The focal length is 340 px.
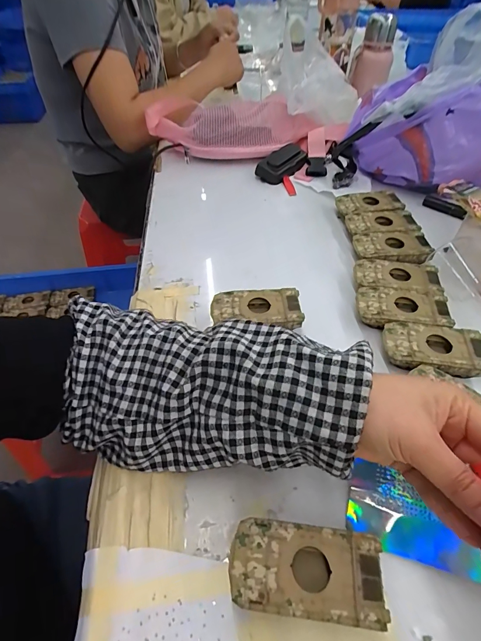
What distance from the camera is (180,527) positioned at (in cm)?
25.6

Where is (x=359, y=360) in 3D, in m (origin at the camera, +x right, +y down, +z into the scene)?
(0.075, 0.025, 0.218)

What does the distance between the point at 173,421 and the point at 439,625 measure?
0.217 meters

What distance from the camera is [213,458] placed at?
0.826ft

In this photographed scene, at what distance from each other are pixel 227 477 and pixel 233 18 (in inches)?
64.41

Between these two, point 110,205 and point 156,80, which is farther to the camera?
point 110,205

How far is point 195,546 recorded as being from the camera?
0.816 ft

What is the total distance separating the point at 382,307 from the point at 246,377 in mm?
220

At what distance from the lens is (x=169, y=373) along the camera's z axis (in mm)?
248

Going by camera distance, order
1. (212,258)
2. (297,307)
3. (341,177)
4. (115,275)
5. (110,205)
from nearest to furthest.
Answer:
(297,307) < (341,177) < (212,258) < (115,275) < (110,205)

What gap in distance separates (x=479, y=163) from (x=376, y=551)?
55.7cm

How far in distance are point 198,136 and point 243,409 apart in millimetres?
570

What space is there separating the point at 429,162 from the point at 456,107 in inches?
2.92

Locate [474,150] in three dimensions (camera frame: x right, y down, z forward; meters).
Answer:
(0.348, -0.252, 0.510)

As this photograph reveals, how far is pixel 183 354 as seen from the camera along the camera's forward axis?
0.257m

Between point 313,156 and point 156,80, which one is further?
point 156,80

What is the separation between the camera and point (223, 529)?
25.6 cm

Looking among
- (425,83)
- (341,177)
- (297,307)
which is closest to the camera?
(297,307)

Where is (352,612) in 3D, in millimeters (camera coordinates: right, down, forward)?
(68, 176, 207)

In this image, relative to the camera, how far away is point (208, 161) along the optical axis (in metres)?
0.646

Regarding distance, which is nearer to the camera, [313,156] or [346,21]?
[313,156]

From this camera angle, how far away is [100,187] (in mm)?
912

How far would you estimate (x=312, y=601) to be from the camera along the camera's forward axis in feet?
0.692
